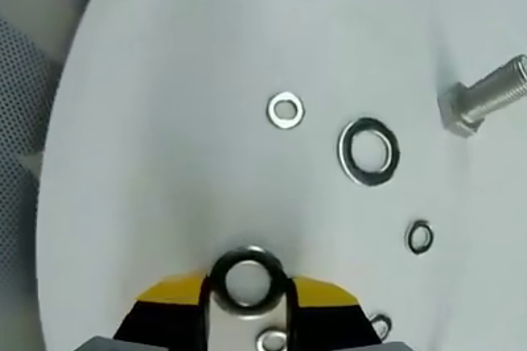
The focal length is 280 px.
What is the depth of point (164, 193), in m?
0.13
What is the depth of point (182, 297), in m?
0.09
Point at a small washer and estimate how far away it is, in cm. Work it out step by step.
Pixel: (285, 98)
Opposite edges: (267, 110), (303, 110)
Span in the image = 303 - 267 = 36 px
Real span ≈ 1.7 cm
Depth = focal length * real span / span in the image = 280 * 1.7 / 36 = 13.2 cm
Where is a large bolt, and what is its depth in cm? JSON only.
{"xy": [464, 106], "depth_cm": 11.3}
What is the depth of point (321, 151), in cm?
12.9
